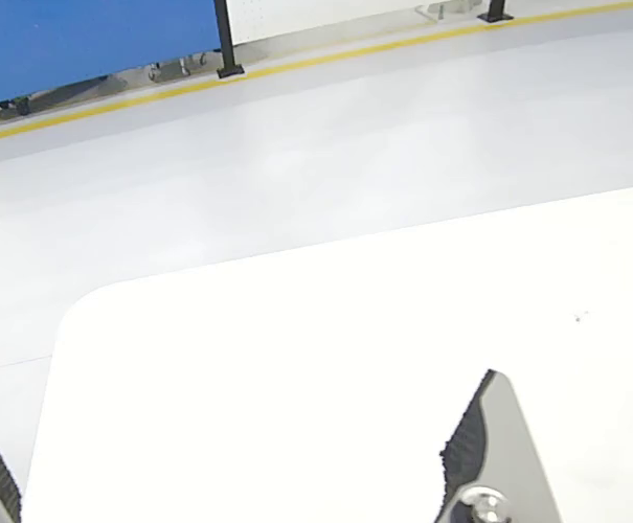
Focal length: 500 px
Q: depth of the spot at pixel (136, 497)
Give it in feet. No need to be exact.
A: 1
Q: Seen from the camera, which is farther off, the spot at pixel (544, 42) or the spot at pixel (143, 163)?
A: spot at pixel (544, 42)
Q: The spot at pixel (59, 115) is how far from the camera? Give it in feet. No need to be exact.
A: 8
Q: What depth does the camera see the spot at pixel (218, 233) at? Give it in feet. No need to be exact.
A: 5
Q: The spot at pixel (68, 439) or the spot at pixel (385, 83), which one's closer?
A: spot at pixel (68, 439)
